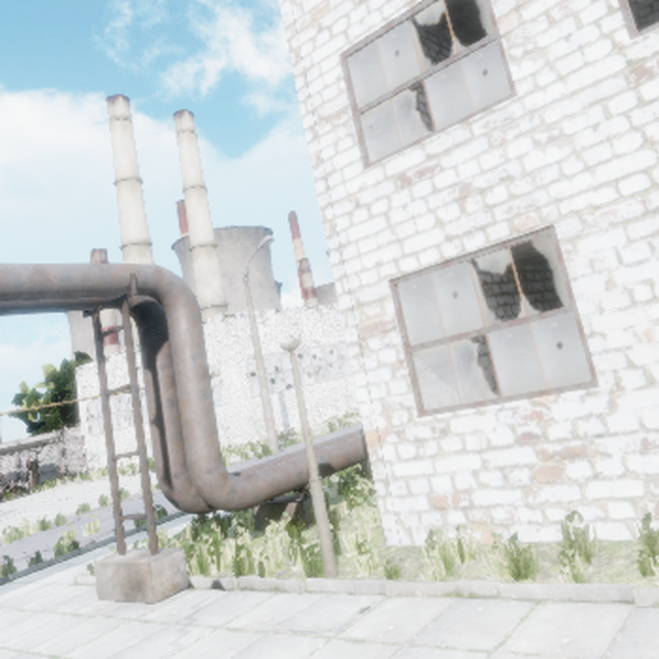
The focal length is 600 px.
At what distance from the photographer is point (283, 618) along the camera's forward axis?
814 centimetres

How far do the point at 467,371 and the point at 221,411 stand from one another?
2795 centimetres

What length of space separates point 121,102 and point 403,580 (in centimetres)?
5934

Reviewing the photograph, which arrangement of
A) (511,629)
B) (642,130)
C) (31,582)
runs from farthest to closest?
(31,582), (642,130), (511,629)

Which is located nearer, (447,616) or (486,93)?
(447,616)

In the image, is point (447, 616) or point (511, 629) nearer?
point (511, 629)

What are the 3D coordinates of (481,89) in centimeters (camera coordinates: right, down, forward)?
(420, -666, 1544)

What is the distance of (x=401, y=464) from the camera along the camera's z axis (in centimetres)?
958

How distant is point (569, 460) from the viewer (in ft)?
25.2

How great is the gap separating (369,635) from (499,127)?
20.6 ft

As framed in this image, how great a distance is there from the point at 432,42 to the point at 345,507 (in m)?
10.9

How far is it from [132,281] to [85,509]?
57.1 feet

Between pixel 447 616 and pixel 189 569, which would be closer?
pixel 447 616

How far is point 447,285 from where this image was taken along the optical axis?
12.1 m

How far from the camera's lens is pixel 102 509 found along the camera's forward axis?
999 inches

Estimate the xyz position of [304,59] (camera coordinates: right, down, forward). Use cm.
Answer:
(-45, -486, 1033)

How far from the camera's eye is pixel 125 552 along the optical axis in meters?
11.6

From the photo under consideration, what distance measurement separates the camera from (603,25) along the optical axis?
6.66m

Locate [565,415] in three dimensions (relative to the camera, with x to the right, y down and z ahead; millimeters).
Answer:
(3052, 1067, 7632)

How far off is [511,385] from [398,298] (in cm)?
496

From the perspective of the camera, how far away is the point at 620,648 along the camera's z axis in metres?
5.11

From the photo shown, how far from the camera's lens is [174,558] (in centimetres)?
1068

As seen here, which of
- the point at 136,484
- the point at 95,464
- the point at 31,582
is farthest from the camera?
the point at 95,464
